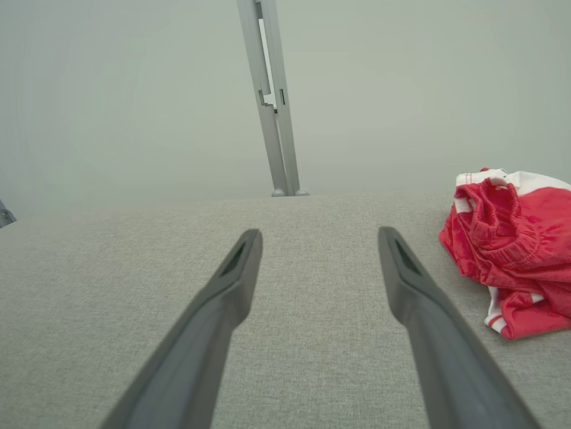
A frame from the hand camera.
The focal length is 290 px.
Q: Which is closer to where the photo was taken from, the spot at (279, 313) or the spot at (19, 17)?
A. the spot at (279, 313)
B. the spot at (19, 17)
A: A
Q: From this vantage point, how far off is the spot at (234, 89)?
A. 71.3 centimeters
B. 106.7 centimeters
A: A
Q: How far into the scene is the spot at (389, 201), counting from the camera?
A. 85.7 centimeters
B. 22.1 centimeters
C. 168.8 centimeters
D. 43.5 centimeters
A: D
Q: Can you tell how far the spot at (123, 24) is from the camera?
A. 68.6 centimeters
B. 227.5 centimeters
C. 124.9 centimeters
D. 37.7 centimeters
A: A
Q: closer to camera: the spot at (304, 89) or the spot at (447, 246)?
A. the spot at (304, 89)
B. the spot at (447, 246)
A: B
